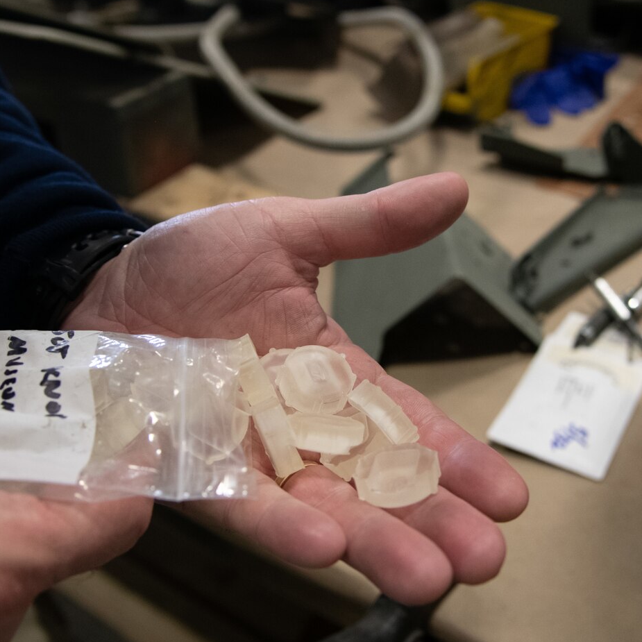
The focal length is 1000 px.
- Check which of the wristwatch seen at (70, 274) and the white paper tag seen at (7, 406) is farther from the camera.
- The wristwatch
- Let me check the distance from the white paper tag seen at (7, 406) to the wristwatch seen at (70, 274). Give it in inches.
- About 2.8 inches
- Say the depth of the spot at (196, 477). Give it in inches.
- About 13.2 inches
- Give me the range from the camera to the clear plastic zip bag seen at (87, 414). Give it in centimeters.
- About 33.7 centimeters
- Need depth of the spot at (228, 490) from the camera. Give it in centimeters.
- About 33.1 centimeters
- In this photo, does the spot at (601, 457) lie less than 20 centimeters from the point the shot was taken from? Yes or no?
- No
